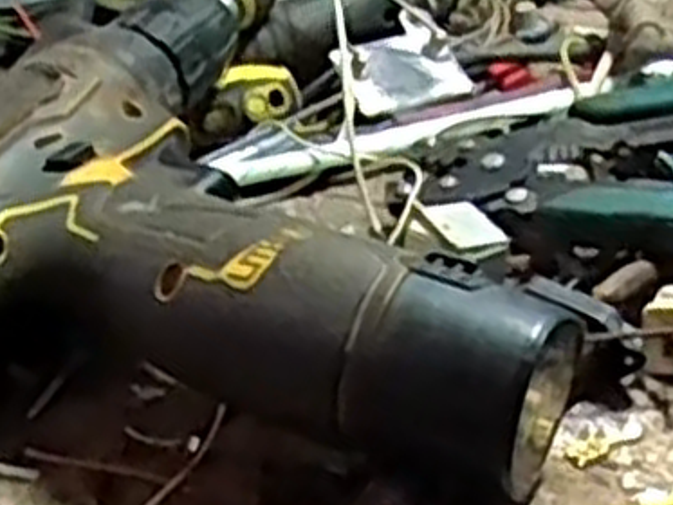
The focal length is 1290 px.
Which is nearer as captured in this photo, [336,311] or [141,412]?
[336,311]

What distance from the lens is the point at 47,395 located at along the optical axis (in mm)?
361

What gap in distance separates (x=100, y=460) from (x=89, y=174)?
76 millimetres

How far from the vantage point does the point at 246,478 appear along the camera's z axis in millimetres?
319

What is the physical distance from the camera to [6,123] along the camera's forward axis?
0.35 m

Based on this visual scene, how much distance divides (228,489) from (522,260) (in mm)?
117

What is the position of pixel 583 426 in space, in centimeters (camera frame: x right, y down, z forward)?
(6.3, 4.4, 32.8)

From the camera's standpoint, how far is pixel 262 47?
48.4 cm

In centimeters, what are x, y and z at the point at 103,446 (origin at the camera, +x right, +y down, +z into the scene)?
(-6.2, 5.1, 34.2)

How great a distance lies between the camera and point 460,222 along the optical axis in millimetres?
380

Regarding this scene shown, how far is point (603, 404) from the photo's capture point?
1.107 feet

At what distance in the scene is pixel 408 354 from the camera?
278mm

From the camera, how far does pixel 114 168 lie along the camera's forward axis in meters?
0.35

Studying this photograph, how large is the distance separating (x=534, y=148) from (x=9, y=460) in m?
0.19

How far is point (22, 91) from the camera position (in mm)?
362

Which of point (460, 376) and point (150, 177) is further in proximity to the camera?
point (150, 177)

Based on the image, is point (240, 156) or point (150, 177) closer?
point (150, 177)

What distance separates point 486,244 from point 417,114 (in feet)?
0.35

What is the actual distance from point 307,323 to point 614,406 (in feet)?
0.32

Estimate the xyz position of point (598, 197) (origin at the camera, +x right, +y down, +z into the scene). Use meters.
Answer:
(0.075, -0.016, 0.372)

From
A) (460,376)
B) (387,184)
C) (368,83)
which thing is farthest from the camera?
(368,83)

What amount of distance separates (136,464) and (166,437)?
13 mm

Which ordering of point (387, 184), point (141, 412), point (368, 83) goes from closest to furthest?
point (141, 412), point (387, 184), point (368, 83)
